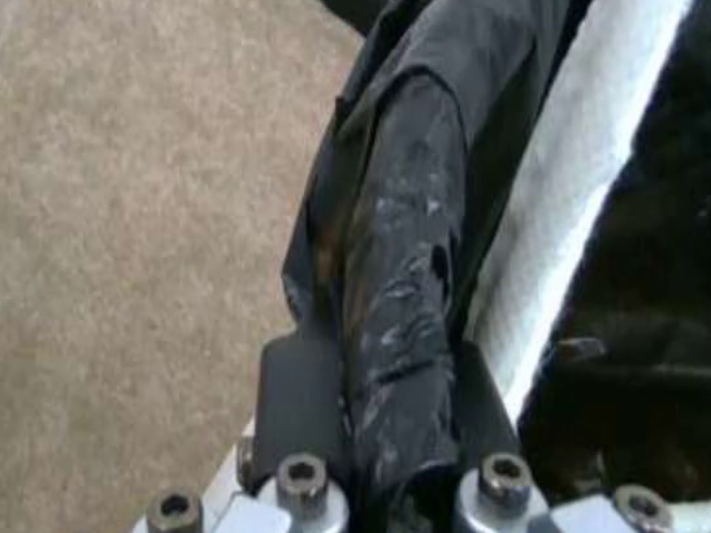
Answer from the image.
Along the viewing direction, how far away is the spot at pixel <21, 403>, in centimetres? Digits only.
40.6
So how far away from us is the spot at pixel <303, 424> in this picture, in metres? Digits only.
0.112
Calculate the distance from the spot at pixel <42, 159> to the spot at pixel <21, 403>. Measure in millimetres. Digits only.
155
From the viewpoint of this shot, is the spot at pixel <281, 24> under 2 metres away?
yes
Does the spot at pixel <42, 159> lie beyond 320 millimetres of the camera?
yes
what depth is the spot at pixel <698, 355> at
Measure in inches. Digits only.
8.3
